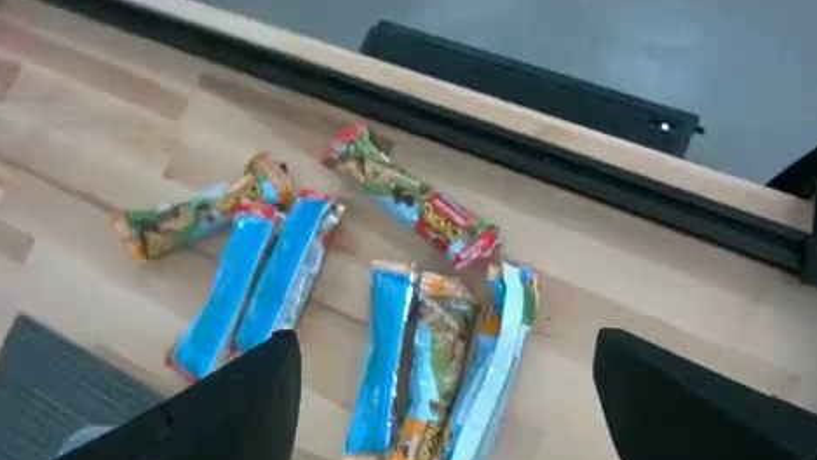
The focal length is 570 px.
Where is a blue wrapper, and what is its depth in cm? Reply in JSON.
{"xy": [195, 359], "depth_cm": 37.8}
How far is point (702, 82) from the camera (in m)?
1.155
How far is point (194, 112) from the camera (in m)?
0.435
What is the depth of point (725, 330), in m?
0.321
